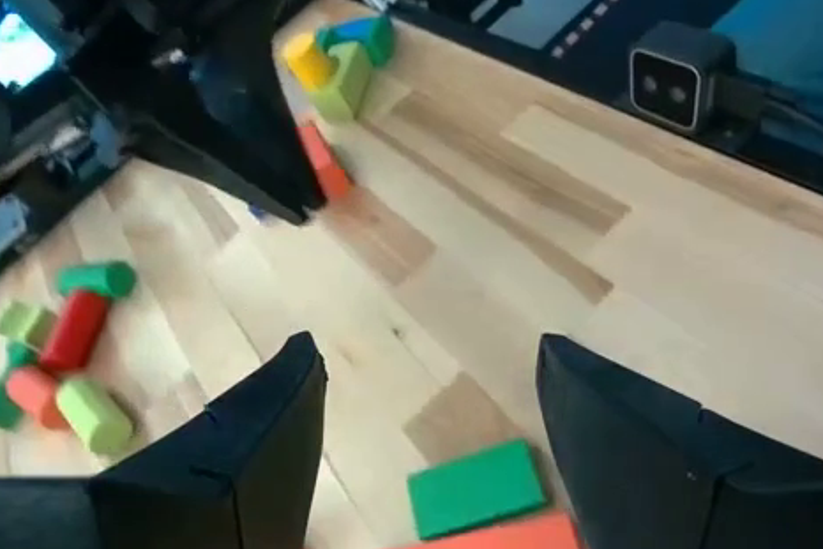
the green block at 481,489 left-right relation to gripper	right
in-plane offset from the tool axis to the orange-red block at 29,385	26.8 cm left; 16.9 cm down
jaw tip to the red bar at 80,323 distance	41.6 cm
approach-axis distance from the gripper tips to the green block at 481,489	11.1 cm
fingertip plane to the orange-red block at 29,385	26.4 cm
